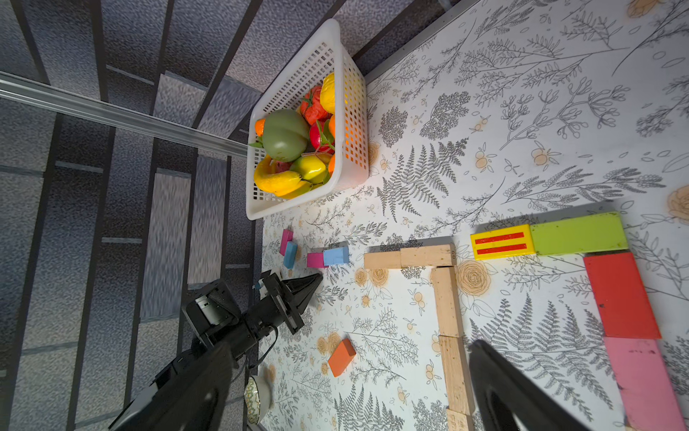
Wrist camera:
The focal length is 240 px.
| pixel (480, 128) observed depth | 300 mm |
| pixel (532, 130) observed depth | 261 mm |
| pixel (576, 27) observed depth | 241 mm |
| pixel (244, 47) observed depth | 449 mm |
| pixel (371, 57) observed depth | 461 mm |
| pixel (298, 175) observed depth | 452 mm |
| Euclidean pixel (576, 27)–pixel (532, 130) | 97 mm |
